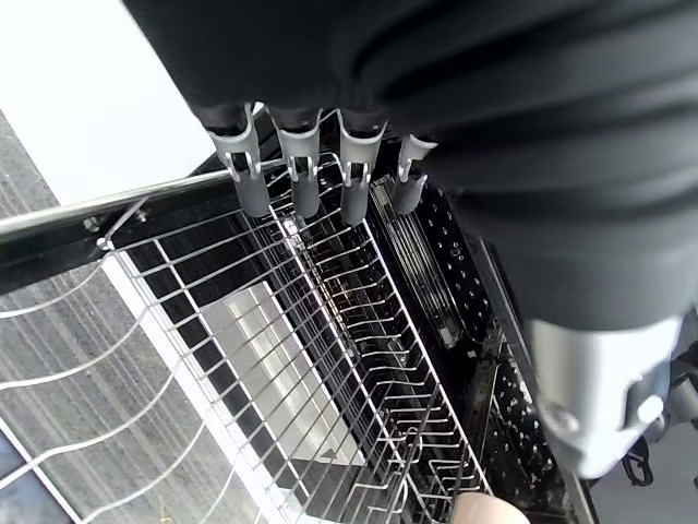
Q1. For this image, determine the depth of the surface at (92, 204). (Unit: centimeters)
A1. 19.3 cm

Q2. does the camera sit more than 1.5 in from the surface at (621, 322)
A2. yes

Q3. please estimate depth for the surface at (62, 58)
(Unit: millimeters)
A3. 408 mm

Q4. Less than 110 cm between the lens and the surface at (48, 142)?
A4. yes

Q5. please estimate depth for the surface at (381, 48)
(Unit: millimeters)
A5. 55 mm

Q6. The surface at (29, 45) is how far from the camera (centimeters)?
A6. 42.9 cm

